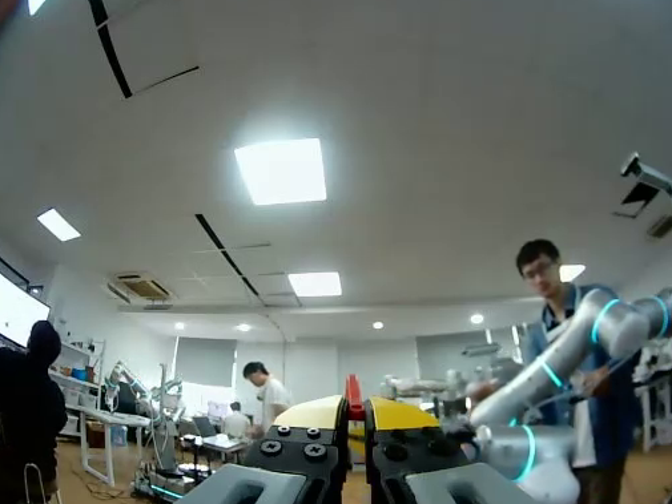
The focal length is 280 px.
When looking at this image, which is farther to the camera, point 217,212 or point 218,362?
point 218,362

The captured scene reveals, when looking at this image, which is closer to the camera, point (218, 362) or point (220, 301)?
point (220, 301)

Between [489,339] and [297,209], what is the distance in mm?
4689

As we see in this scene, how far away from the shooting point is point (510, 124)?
4.874 ft

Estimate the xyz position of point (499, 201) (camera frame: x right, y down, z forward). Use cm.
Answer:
(142.7, -47.7, 216.4)

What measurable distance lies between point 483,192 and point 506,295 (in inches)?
109.80

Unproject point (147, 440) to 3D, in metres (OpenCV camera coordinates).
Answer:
(-3.142, 2.878, 2.974)

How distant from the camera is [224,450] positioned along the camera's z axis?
1744mm

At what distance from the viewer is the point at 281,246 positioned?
9.146 feet

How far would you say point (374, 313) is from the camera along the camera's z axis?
13.519ft

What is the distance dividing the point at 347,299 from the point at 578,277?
12.801 feet

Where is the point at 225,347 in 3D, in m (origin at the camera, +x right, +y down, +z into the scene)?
(-2.353, 1.951, 5.356)

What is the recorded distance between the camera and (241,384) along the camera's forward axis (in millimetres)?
4909

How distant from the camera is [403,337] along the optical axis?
5120 millimetres

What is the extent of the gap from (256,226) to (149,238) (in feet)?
4.12

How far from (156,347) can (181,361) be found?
2.172 ft

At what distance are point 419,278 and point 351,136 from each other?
2.24m

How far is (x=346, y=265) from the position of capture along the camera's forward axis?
3.12 meters

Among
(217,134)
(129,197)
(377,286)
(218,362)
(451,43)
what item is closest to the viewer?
(451,43)

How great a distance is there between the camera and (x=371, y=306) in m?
4.02

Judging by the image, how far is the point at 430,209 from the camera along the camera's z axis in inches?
91.02

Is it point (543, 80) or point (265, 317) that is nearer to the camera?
point (543, 80)

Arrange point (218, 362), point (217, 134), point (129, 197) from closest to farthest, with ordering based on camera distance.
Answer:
point (217, 134) < point (129, 197) < point (218, 362)
